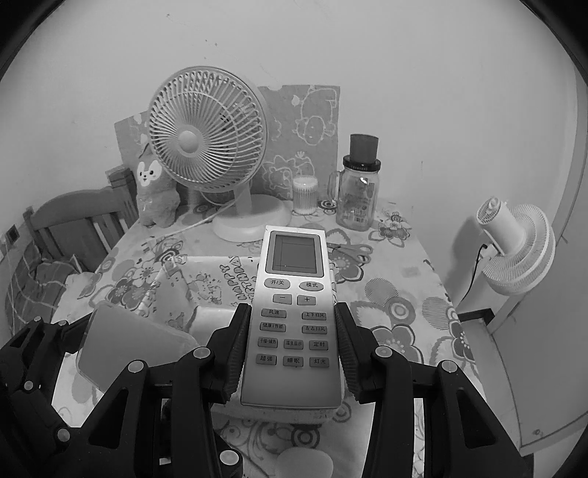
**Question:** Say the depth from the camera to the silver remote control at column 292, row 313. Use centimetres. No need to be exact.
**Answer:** Measured from the camera, the silver remote control at column 292, row 313 is 11 centimetres away.

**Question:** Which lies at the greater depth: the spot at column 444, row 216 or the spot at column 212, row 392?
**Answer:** Checking the spot at column 444, row 216 against the spot at column 212, row 392, the farther from the camera turns out to be the spot at column 444, row 216.

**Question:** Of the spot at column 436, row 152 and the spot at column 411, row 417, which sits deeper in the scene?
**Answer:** Of the spot at column 436, row 152 and the spot at column 411, row 417, the more distant from the viewpoint is the spot at column 436, row 152.

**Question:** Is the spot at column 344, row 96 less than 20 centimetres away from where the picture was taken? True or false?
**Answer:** false

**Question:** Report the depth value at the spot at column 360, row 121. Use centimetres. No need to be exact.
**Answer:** Along the camera's viewing axis, the spot at column 360, row 121 is 44 centimetres out.

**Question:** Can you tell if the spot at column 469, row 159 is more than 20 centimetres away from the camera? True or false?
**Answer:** true

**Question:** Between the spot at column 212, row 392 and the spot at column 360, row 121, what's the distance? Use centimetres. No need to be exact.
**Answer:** The vector from the spot at column 212, row 392 to the spot at column 360, row 121 has a length of 54 centimetres.

